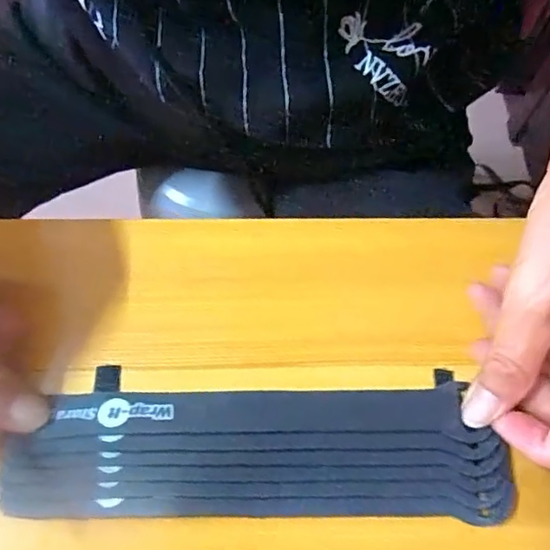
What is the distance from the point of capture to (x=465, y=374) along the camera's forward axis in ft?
0.799

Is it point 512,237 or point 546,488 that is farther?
point 512,237

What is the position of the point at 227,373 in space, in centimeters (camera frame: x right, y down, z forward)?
(-2.1, 4.3, 24.5)

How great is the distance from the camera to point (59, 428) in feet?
0.751

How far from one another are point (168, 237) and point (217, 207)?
0.243 m

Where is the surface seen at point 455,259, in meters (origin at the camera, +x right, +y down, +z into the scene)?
(0.089, -0.007, 0.274)

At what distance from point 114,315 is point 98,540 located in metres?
0.093

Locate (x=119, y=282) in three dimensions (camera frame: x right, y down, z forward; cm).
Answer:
(-7.3, 0.3, 26.3)

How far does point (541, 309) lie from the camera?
0.205 metres

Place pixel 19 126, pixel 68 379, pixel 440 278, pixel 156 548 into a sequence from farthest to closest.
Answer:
pixel 19 126, pixel 440 278, pixel 68 379, pixel 156 548

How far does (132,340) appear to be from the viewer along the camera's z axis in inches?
9.86

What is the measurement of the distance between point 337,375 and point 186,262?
0.289ft

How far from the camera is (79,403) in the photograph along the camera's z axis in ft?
0.775

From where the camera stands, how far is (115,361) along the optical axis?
9.71 inches

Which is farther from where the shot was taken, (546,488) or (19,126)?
(19,126)

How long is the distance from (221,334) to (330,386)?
0.054 m

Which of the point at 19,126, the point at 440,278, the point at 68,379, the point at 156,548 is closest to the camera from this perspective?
the point at 156,548

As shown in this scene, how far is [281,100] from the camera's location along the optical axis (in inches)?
12.94

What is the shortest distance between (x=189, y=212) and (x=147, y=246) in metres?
0.255

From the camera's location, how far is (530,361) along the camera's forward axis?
8.44 inches

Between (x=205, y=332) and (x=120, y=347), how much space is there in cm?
3.8

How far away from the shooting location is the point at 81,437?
0.745ft

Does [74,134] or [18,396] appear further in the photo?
[74,134]
